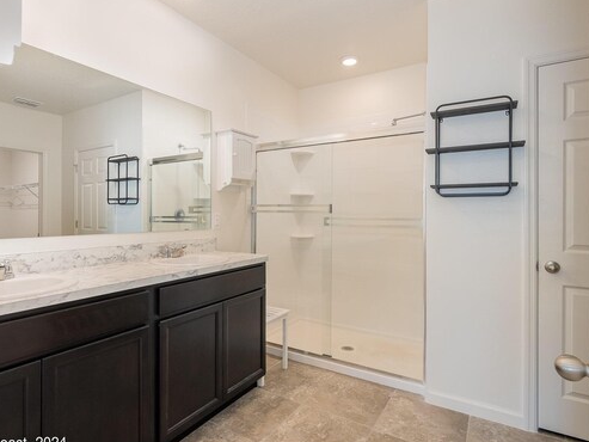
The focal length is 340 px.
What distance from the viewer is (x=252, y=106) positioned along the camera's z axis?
3.14 meters

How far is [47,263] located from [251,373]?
4.47 feet

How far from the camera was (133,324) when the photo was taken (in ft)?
4.91

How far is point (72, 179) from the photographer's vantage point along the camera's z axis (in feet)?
6.10

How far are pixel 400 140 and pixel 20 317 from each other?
2.61 meters

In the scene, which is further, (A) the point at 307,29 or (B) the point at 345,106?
(B) the point at 345,106

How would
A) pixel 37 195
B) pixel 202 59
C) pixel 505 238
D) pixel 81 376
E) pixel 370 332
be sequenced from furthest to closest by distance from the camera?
pixel 370 332, pixel 202 59, pixel 505 238, pixel 37 195, pixel 81 376

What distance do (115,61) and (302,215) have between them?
6.23 feet

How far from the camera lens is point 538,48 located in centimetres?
197

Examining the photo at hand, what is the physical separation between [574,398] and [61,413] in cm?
248

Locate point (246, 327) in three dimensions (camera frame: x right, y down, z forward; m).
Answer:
(-0.31, 0.68, 2.21)

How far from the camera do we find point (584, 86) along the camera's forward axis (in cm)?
188

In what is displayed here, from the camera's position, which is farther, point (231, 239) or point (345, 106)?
point (345, 106)

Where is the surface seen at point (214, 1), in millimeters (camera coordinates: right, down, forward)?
(-538, -1469, 2235)

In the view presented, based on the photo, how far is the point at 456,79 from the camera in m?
2.16

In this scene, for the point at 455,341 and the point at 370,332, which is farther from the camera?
the point at 370,332

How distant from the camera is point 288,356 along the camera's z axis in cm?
294

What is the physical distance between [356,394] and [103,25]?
2783 mm

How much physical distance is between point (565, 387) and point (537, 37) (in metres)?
1.95

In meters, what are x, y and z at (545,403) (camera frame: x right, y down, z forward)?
(1.40, 1.01, 2.02)

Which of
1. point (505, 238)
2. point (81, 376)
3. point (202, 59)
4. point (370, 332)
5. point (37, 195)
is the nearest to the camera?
point (81, 376)

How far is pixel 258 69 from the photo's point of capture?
3.21 meters

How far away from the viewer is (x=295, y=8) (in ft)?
7.66
